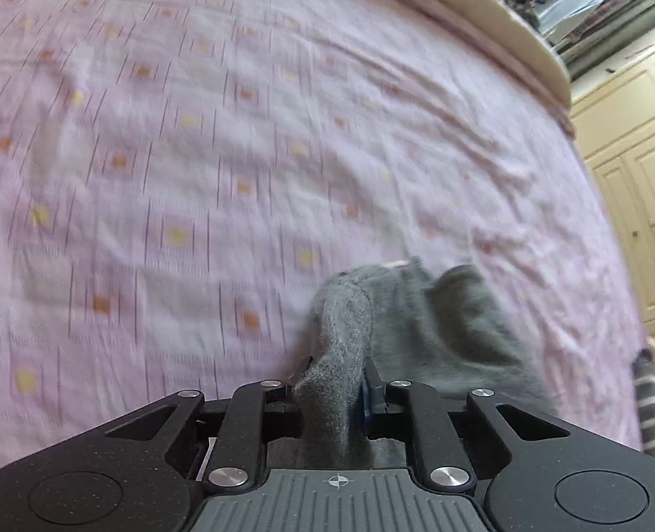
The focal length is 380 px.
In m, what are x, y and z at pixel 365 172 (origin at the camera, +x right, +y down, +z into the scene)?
(0.028, -0.070, 0.275)

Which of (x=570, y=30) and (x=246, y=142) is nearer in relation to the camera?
(x=246, y=142)

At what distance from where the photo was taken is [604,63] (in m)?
1.623

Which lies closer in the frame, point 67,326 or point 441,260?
point 67,326

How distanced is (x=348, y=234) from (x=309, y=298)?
6.0cm

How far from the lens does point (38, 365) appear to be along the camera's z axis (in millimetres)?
127

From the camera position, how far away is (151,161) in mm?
193

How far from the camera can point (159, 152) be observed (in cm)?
19.8

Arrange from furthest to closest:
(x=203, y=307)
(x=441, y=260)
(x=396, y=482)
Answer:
(x=441, y=260) > (x=203, y=307) > (x=396, y=482)

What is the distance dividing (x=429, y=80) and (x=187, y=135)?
31.4cm

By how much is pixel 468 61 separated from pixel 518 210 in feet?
1.045

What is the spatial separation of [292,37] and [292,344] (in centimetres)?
27.8

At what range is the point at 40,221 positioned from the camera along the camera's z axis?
14.9 cm

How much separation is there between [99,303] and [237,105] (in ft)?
0.522

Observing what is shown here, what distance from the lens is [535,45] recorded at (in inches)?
25.25

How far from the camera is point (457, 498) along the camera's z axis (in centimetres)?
5.2

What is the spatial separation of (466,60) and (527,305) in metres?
0.440

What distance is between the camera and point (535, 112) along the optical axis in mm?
645

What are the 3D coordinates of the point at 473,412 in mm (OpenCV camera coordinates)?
(35, 35, 81)

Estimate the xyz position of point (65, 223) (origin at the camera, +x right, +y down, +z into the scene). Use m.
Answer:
(-0.134, -0.023, 0.156)

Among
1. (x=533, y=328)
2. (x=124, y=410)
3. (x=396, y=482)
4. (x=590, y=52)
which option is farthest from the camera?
(x=590, y=52)

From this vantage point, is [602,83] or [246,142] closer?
[246,142]

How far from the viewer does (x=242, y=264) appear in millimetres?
195
